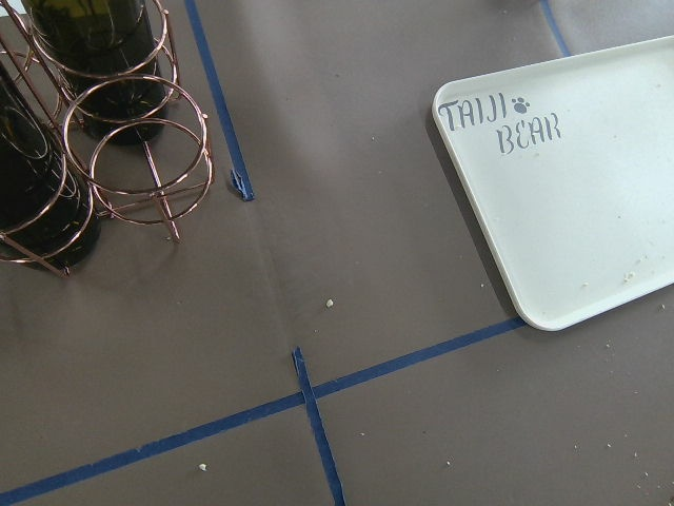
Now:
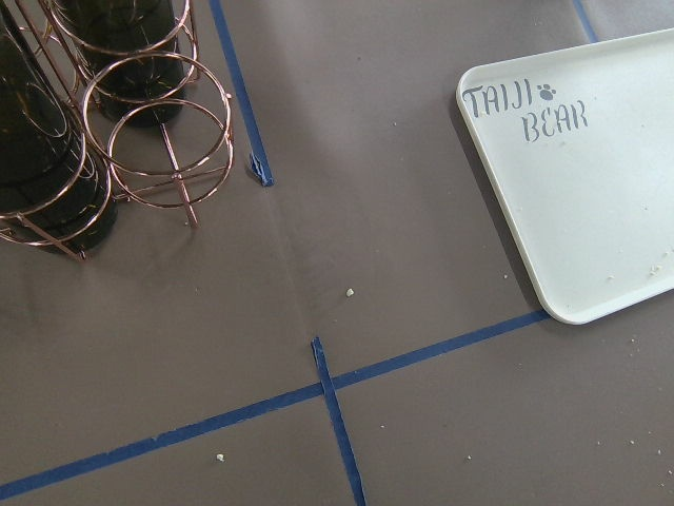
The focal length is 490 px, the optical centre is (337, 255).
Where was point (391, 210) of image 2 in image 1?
[369, 222]
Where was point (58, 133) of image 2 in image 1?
[39, 154]
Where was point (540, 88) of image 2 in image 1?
[515, 101]
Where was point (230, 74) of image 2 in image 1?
[211, 92]
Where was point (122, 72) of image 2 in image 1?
[104, 93]
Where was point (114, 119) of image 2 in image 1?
[97, 138]
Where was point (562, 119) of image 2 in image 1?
[536, 131]
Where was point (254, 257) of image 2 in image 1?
[235, 270]
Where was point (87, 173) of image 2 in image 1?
[69, 192]
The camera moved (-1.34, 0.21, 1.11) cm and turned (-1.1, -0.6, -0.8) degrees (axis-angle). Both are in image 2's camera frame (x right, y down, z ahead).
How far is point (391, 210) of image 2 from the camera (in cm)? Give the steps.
Match in image 1: (369, 222)
Lens distortion: small
With the camera's turn undone = (369, 222) rotated by (1.1, 0.6, 0.8) degrees = (375, 213)
Disparity in x = 375 - 391 = -16 px
Pixels from centre = 375 - 337 = 38 px
Depth = (focal length * move right - pixels from centre * move ahead) / disparity = (490 * (-1.34) - 38 * 1.11) / (-16) = (-656.6 - 42.18) / (-16) = -698.78 / (-16) = 43.7 cm
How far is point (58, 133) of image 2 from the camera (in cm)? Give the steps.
Match in image 1: (39, 154)
Lens distortion: small
With the camera's turn undone = (39, 154) rotated by (1.1, 0.6, 0.8) degrees = (46, 141)
Disparity in x = 46 - 58 = -12 px
Pixels from centre = 46 - 337 = -291 px
Depth = (focal length * move right - pixels from centre * move ahead) / disparity = (490 * (-1.34) - (-291) * 1.11) / (-12) = (-656.6 - (-323.01)) / (-12) = -333.59 / (-12) = 27.8 cm
